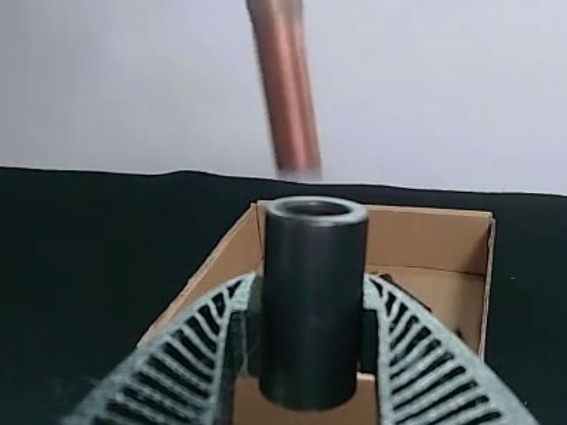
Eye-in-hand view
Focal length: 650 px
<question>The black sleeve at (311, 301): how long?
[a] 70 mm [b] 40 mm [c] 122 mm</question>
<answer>b</answer>
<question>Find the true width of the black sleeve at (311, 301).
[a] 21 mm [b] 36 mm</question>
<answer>a</answer>
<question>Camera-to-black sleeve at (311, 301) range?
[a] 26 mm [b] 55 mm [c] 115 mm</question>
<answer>c</answer>
